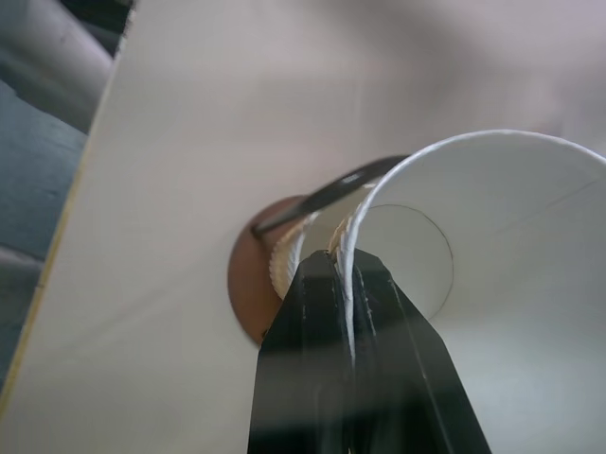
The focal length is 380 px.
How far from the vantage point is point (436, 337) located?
0.206 ft

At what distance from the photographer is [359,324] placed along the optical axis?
65 mm

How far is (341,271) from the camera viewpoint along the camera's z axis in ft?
0.242

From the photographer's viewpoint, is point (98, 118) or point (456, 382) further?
point (98, 118)

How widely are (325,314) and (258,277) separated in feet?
0.570

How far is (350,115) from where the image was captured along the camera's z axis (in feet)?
0.890

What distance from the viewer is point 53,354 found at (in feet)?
0.680

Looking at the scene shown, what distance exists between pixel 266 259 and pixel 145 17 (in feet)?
0.572

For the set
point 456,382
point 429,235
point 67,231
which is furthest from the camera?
point 67,231

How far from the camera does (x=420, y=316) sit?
65 mm

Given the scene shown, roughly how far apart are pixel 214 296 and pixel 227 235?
3.9 cm

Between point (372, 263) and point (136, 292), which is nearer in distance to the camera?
point (372, 263)

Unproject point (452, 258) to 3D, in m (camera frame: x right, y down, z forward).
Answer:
(0.060, 0.012, 0.145)

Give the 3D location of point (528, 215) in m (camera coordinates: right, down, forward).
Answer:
(0.063, -0.003, 0.101)

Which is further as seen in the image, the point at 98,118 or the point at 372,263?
the point at 98,118

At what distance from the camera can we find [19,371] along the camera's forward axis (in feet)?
0.664

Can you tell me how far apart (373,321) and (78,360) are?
0.687 feet

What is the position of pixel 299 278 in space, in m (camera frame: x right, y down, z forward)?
(0.000, 0.010, 0.074)

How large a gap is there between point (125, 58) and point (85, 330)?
16.8 cm

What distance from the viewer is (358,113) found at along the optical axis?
27.3 centimetres

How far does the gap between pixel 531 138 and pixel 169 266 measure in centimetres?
20.3

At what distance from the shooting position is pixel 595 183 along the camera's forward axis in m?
0.078

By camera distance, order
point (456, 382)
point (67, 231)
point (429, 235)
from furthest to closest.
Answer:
point (67, 231)
point (429, 235)
point (456, 382)
